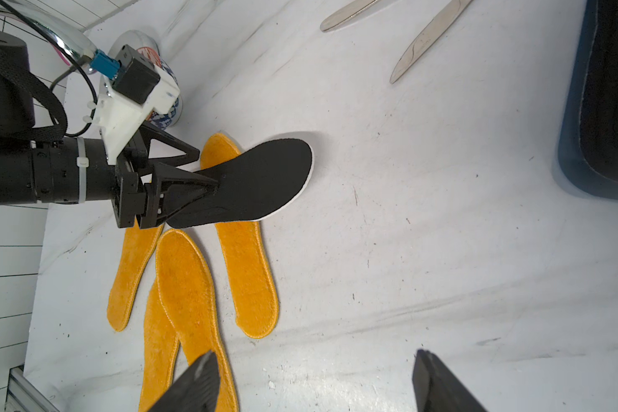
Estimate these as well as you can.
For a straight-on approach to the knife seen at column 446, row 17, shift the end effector 0.110 m right and 0.118 m up.
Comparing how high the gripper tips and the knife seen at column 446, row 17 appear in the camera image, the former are lower.
